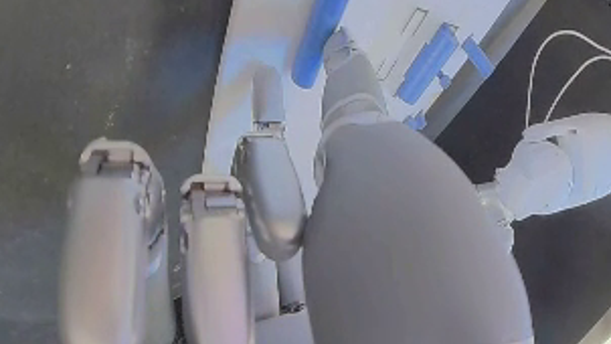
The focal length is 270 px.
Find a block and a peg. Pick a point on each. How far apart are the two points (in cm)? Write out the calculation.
Block: pixel (427, 61), depth ≈ 20.5 cm
Peg: pixel (324, 29), depth ≈ 12.7 cm
Offset across the image ≈ 8.4 cm
Depth offset = 20.5 − 12.7 = 7.8 cm
Total distance = √(offset across the image² + depth offset²) = √(8.4² + 7.8²) = 11.5 cm
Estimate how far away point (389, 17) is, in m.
0.175
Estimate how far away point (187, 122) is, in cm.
13.4
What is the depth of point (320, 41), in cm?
13.3
